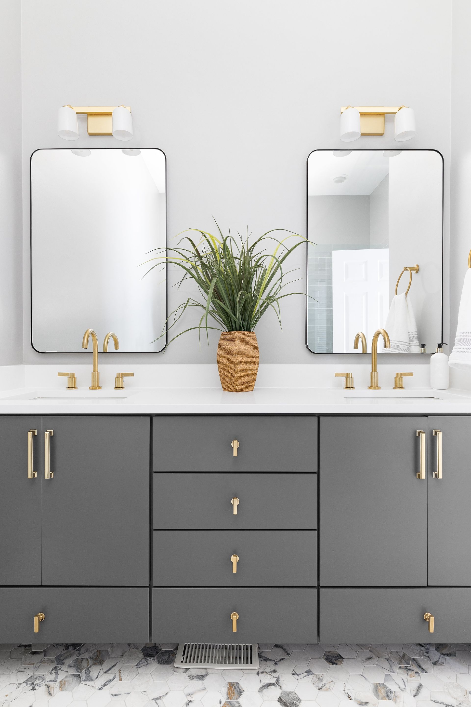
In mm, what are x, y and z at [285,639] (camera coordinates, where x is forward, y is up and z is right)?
(1179, -831, 145)

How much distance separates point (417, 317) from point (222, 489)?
107 cm

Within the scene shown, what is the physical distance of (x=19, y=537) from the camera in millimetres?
1184

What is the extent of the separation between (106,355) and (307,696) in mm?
1329

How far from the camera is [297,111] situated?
1.66 m

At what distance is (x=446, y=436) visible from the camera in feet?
3.91

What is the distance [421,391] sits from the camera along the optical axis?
1.57 metres

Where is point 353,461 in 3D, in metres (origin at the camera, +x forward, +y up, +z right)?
(1.19, -0.32, 0.35)

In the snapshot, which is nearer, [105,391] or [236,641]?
[236,641]

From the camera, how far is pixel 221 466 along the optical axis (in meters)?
1.18

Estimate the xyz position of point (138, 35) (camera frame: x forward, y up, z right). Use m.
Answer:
(1.64, 1.29, -0.39)

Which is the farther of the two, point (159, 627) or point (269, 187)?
point (269, 187)

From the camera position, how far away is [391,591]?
3.87ft

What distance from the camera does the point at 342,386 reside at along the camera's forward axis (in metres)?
1.66

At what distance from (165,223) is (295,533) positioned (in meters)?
1.25

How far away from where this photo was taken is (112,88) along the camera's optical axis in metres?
1.66

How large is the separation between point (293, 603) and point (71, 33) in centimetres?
225

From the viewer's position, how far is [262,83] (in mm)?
1649

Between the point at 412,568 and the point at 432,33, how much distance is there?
2.00m

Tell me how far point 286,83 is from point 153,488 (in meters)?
1.63

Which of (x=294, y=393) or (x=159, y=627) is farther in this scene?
(x=294, y=393)
